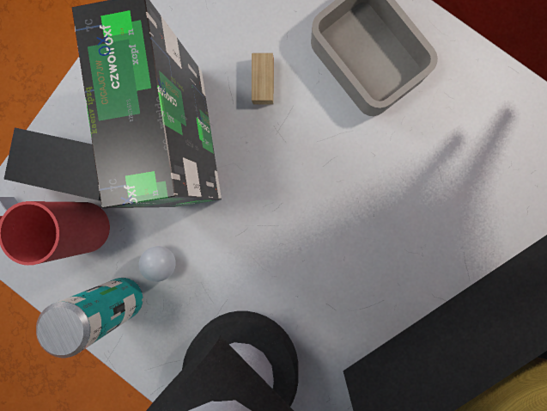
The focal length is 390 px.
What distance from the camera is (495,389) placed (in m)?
0.338

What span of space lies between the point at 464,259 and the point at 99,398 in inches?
51.45

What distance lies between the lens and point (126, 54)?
12.35 inches

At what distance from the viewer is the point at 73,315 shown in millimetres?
369

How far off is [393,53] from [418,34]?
0.044 metres

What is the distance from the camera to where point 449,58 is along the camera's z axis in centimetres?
47.6

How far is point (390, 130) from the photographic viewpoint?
0.481 m

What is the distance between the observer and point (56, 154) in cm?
44.4

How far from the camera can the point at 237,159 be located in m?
0.494

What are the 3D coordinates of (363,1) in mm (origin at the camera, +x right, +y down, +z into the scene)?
(109, -247, 477)

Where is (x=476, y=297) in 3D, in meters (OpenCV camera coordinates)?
(0.227, 0.102, 0.440)

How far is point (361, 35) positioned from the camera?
0.480m

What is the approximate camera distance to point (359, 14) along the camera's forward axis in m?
0.480

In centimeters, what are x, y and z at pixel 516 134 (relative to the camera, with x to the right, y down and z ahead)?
(29.1, -8.5, 47.1)
